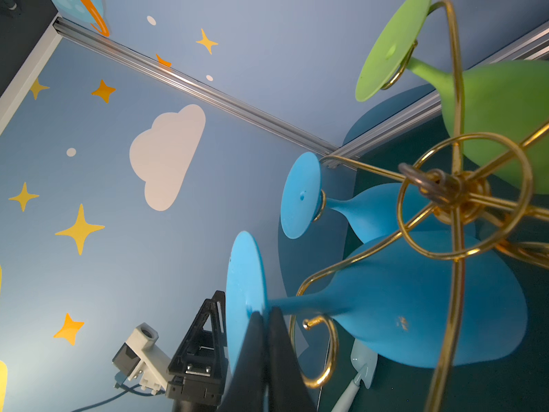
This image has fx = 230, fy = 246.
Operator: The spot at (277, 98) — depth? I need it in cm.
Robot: approx. 61.8cm
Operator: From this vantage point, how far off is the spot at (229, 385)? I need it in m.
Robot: approx. 0.063m
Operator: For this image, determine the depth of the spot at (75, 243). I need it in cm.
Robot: approx. 53.8cm
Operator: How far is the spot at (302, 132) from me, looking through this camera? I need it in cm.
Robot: approx. 73.2cm
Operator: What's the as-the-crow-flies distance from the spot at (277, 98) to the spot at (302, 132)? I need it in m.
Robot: approx. 0.150m
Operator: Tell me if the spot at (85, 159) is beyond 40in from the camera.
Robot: no
